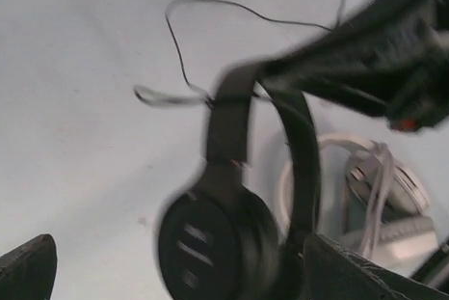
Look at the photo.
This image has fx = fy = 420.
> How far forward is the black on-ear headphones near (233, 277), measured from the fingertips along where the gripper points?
1.1 cm
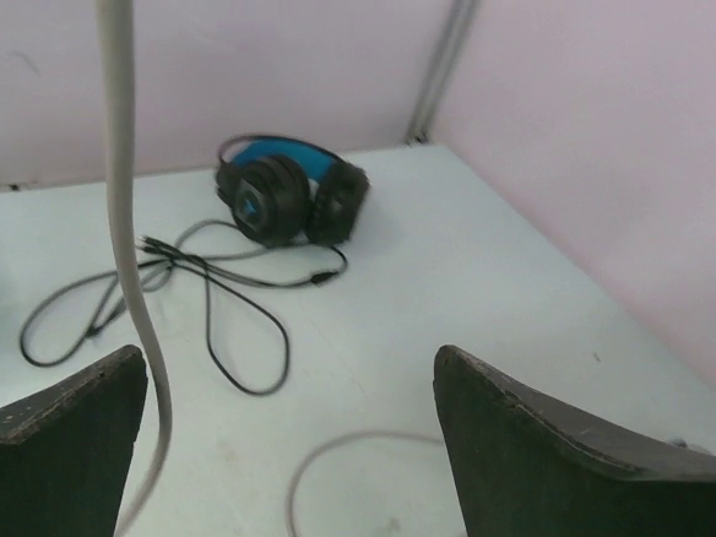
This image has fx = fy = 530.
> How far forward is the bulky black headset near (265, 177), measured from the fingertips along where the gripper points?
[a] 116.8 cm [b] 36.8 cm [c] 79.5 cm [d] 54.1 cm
b
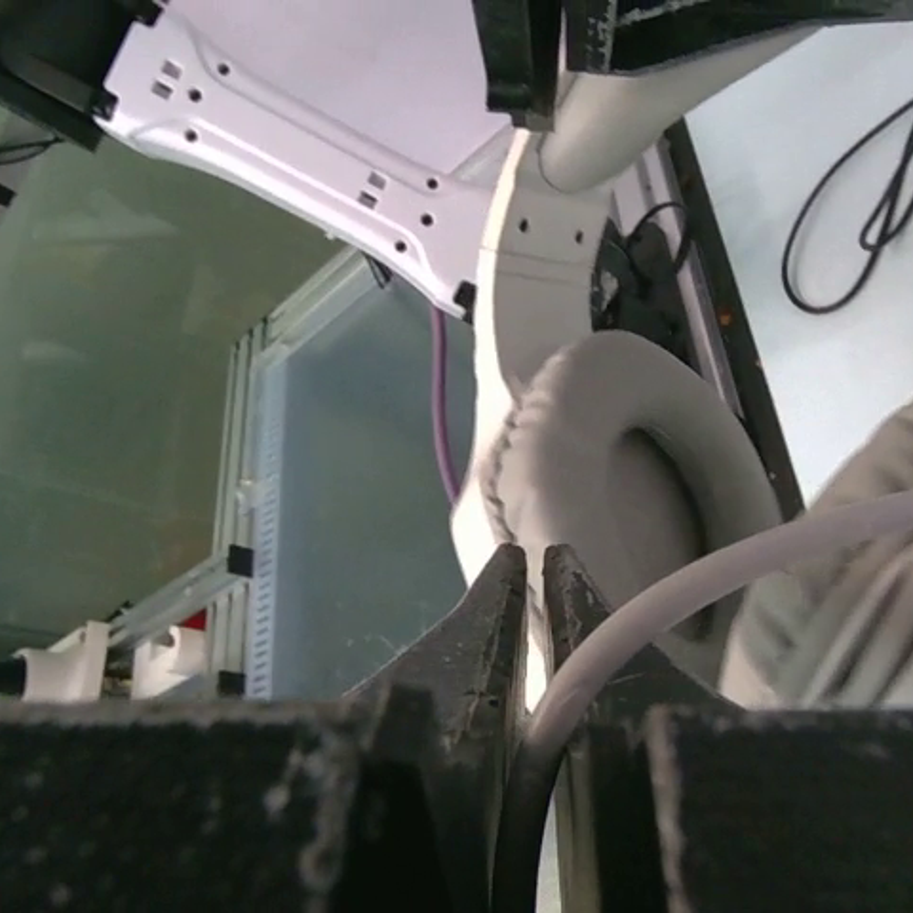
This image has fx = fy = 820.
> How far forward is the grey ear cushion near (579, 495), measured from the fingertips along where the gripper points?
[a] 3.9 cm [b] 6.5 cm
a
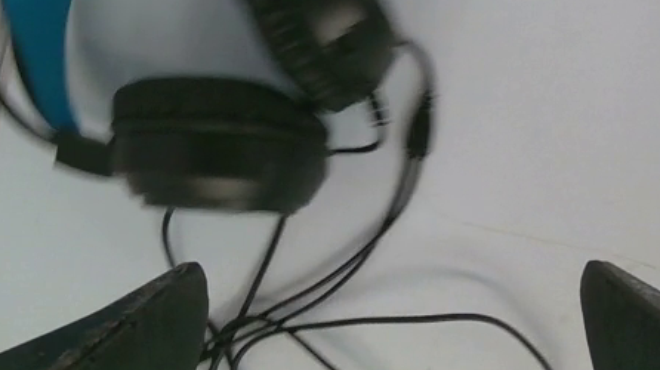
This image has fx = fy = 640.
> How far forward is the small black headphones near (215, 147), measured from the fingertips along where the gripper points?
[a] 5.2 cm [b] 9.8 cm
b
